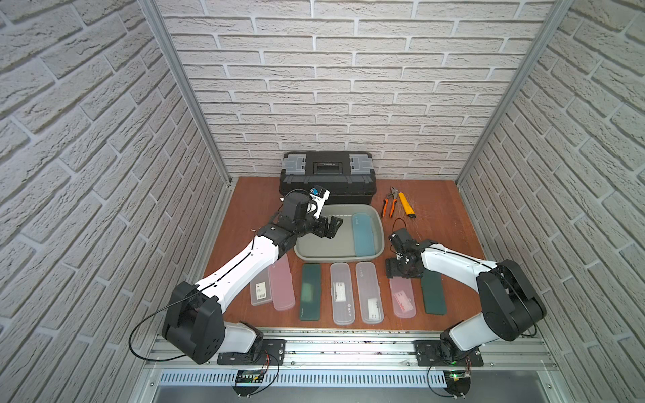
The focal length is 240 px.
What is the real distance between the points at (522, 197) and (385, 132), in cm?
56.8
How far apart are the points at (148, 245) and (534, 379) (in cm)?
122.5
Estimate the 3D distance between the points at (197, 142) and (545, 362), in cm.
144.0
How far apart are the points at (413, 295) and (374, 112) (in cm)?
71.6
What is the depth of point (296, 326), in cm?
81.5
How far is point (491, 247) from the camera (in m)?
1.033
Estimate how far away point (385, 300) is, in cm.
86.3
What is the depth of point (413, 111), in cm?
98.4
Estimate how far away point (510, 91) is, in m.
0.889
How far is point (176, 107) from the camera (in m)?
0.865
